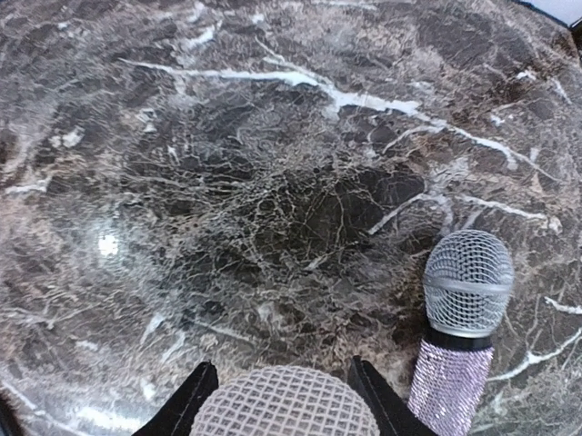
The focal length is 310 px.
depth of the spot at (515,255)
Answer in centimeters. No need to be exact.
17 cm
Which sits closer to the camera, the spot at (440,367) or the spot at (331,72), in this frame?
the spot at (440,367)
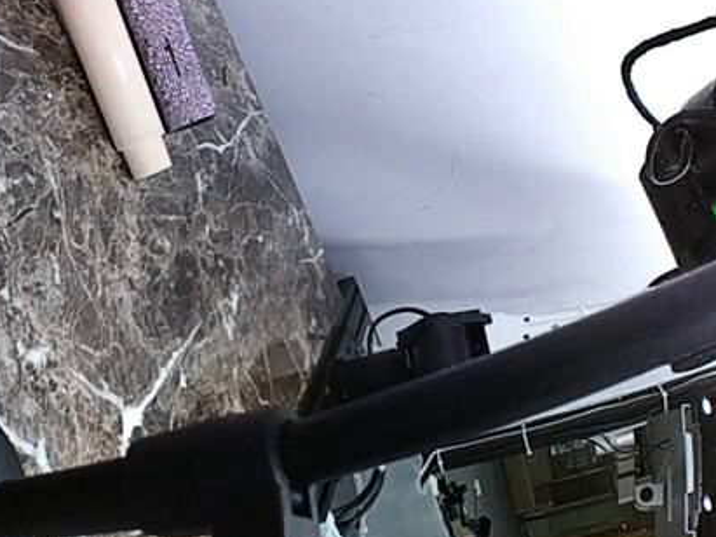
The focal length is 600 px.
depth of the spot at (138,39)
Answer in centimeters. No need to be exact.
38 cm
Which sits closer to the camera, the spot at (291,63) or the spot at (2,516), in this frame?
the spot at (2,516)
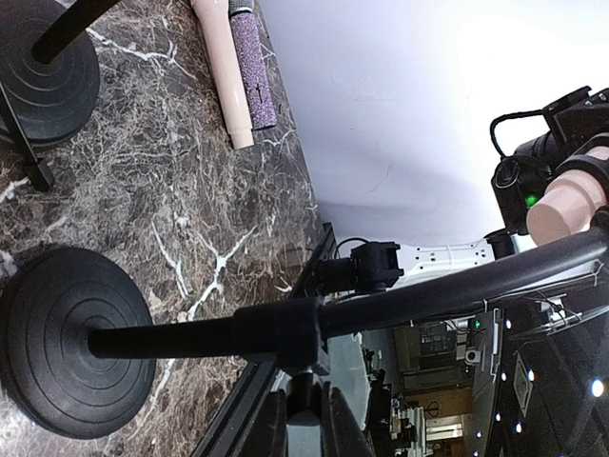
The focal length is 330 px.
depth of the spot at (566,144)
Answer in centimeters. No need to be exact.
19 cm
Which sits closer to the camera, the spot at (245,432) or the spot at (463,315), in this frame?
the spot at (245,432)
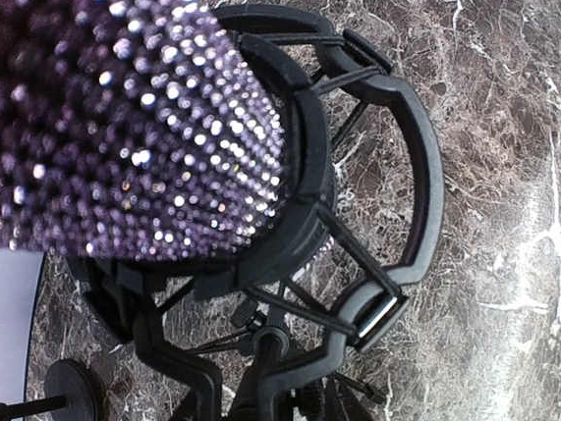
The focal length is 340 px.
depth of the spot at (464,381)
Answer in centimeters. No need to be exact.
23 cm
